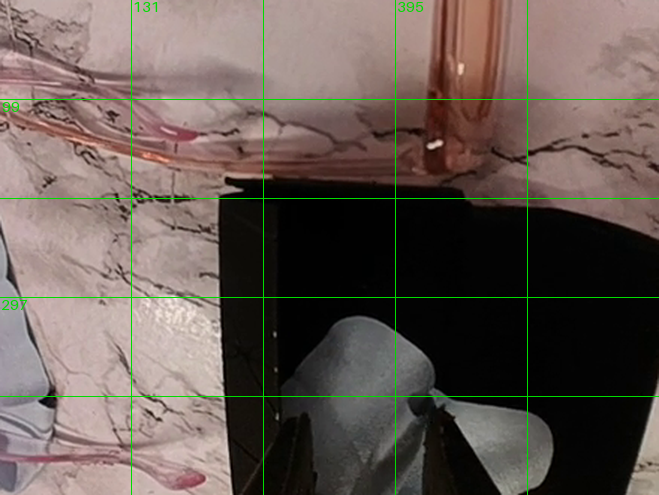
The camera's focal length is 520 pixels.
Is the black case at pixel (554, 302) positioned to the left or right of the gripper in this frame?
Right
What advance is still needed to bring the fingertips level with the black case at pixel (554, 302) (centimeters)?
Approx. 2 cm
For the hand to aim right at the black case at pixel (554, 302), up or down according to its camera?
Up
